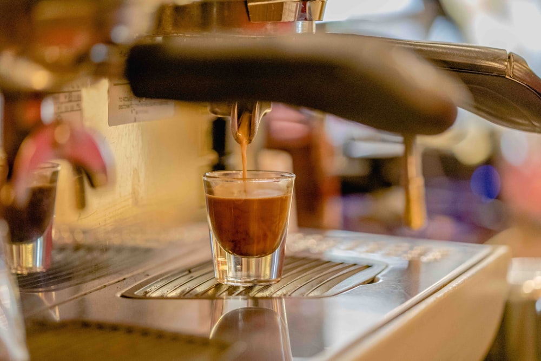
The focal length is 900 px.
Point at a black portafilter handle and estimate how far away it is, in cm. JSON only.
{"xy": [301, 77], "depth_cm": 35.3}
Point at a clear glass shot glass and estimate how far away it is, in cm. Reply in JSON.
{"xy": [248, 224], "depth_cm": 45.3}
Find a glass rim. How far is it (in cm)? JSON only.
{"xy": [249, 171], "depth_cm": 49.4}
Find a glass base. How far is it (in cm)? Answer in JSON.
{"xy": [246, 267], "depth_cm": 46.3}
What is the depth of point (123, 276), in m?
0.49
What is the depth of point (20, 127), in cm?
43.4
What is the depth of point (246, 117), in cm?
44.6
